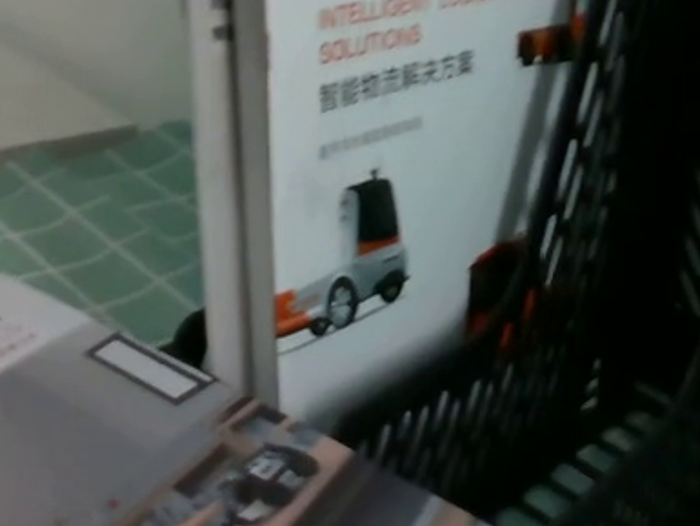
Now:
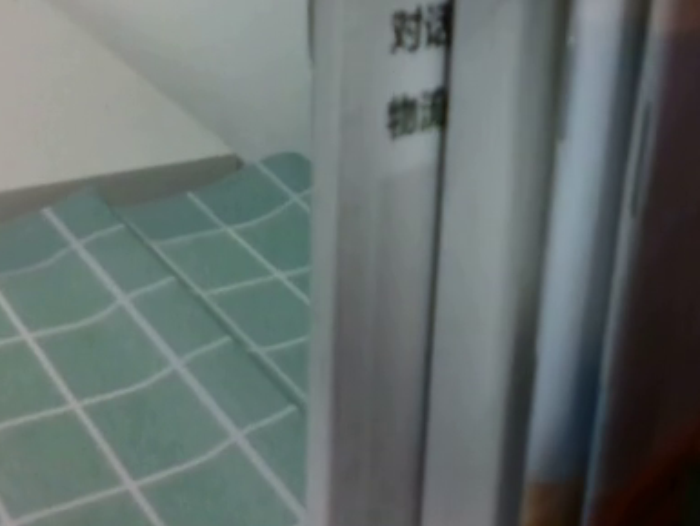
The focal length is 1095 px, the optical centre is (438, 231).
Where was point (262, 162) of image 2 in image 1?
[157, 128]
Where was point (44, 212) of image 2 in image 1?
[8, 164]
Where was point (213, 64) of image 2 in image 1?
[119, 62]
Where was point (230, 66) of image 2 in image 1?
[132, 62]
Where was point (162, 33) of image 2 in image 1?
[78, 41]
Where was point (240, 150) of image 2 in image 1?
[137, 122]
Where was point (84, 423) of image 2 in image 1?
[56, 278]
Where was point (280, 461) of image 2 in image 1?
[184, 293]
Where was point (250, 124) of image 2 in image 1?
[149, 104]
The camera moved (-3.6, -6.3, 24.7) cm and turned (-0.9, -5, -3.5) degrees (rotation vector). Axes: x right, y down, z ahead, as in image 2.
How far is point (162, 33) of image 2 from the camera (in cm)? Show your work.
Match in image 1: (78, 41)
Lens distortion: small
Without the rotation = (78, 41) rotated by (0.9, 5, 3.5) degrees = (193, 10)
Disparity in x = 193 - 162 = 31 px
Pixels from centre = 193 - 438 = -245 px
Depth = (focal length * move right - pixels from centre * move ahead) / disparity = (1095 * (-3.6) - (-245) * 24.7) / 31 = (-3942 - (-6051.5)) / 31 = 2109.5 / 31 = 68.0 cm
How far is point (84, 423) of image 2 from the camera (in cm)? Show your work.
Match in image 1: (56, 278)
Lens distortion: small
Without the rotation = (56, 278) rotated by (0.9, 5, 3.5) degrees = (159, 240)
Disparity in y = 240 - 423 = -183 px
Pixels from centre = 240 - 231 = 9 px
Depth = (focal length * move down - pixels from centre * move ahead) / disparity = (1095 * (-6.3) - 9 * 24.7) / (-183) = (-6898.5 - 222.3) / (-183) = -7120.8 / (-183) = 38.9 cm
